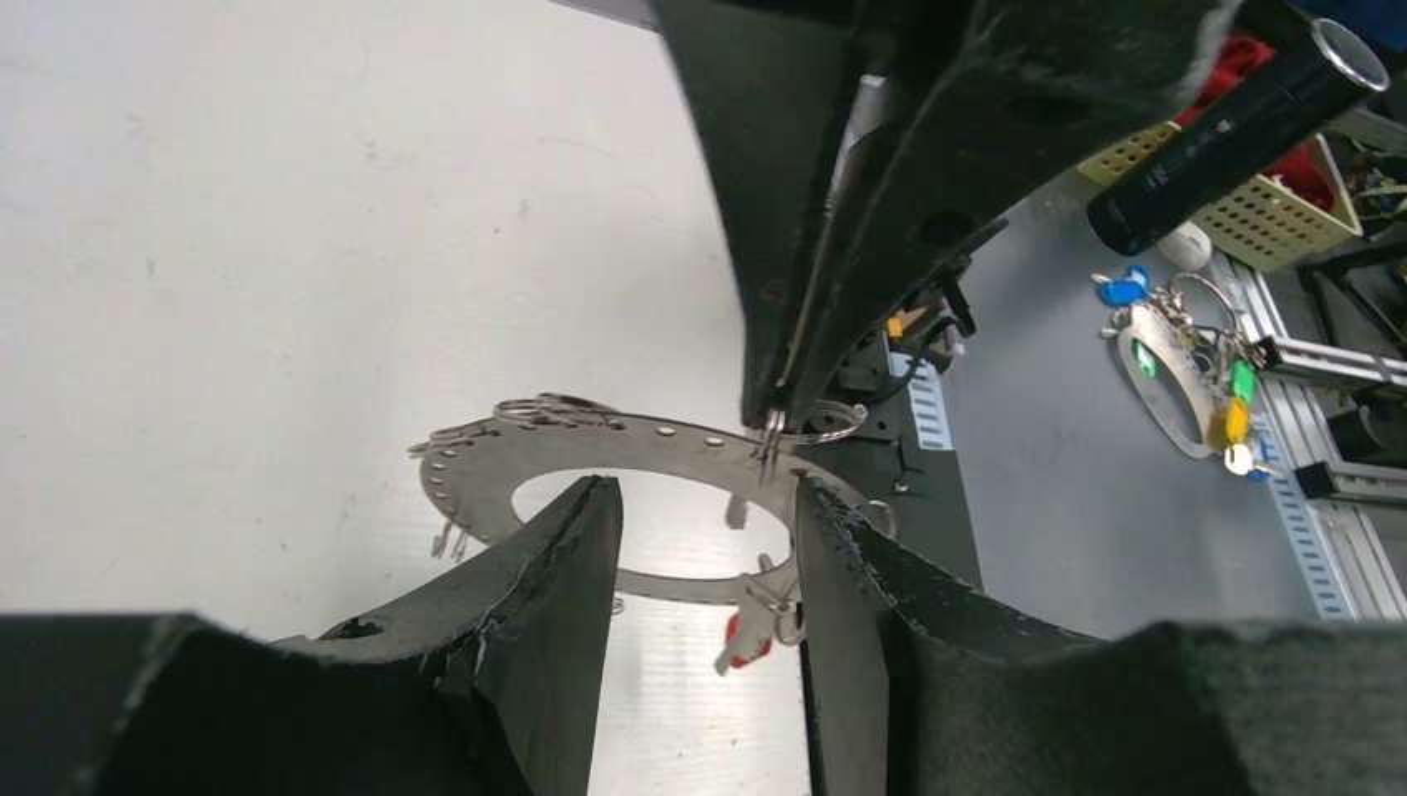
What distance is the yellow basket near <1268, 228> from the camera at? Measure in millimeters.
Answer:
around 699 millimeters
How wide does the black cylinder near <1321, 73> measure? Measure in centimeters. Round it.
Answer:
around 7 centimeters
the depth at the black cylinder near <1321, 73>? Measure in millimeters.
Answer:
around 510 millimeters
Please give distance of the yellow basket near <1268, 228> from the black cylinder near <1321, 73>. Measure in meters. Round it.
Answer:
around 0.23 meters
